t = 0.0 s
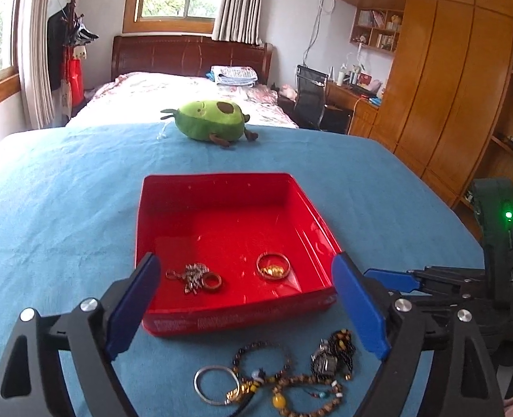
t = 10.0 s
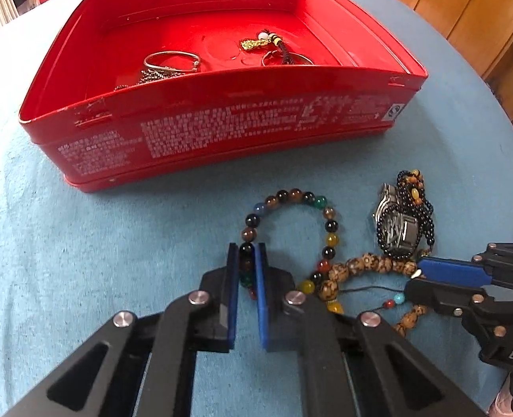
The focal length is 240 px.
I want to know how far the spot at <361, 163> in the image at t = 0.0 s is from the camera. 0.695 m
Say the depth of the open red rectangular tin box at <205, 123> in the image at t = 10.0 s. 0.109 m
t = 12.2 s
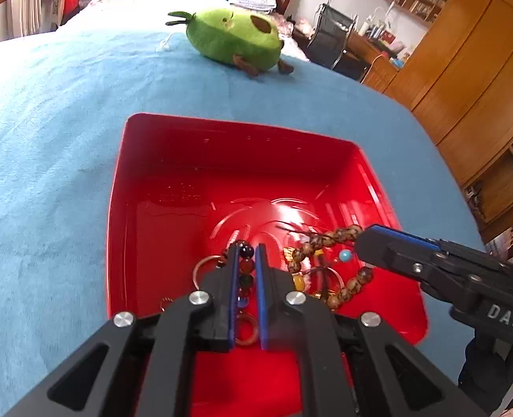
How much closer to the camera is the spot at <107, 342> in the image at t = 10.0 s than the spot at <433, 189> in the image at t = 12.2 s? 0.404 m
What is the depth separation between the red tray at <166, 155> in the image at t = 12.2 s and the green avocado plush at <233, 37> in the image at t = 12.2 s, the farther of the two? 0.115 m
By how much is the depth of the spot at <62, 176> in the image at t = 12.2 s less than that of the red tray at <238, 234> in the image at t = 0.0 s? 0.206 m
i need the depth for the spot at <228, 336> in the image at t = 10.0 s 0.071 m
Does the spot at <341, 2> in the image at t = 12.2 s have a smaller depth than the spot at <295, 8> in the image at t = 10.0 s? nope
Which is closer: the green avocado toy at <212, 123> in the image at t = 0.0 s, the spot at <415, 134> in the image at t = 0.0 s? the green avocado toy at <212, 123> in the image at t = 0.0 s
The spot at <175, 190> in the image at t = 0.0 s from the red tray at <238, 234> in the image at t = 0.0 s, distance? 0.125 m
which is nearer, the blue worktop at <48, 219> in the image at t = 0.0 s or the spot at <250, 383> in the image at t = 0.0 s the spot at <250, 383> in the image at t = 0.0 s
